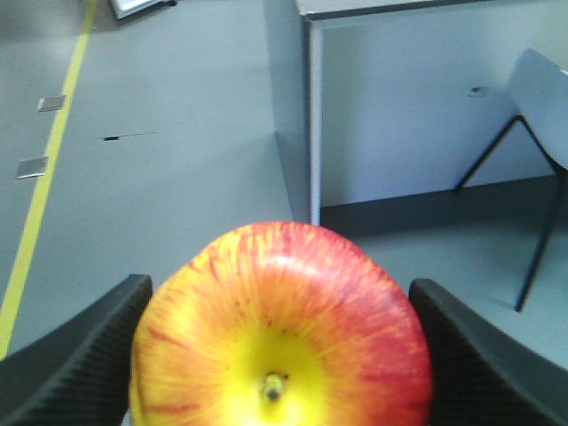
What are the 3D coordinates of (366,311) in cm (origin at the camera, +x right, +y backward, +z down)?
(1.9, -9.9, 2.5)

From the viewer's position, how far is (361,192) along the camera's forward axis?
1.643 meters

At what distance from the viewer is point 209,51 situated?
93.85 inches

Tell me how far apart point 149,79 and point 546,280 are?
193.9 cm

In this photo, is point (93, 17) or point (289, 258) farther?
point (93, 17)

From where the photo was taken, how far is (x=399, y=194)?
66.35 inches

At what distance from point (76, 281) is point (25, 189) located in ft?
1.794

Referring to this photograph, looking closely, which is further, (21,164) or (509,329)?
(21,164)

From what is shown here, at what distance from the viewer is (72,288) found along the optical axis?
1485mm

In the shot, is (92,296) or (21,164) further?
(21,164)

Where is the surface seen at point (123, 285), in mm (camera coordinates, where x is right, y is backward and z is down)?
(-42, -117, 23)

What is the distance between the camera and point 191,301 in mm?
99

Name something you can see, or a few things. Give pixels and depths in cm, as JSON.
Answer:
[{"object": "apple", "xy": [280, 329], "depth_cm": 9.7}]

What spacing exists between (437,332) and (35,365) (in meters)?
0.080

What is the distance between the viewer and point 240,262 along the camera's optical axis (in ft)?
0.338

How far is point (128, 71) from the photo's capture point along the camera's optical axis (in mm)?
2295

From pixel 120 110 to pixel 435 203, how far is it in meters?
1.478

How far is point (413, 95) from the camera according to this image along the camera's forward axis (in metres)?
1.290
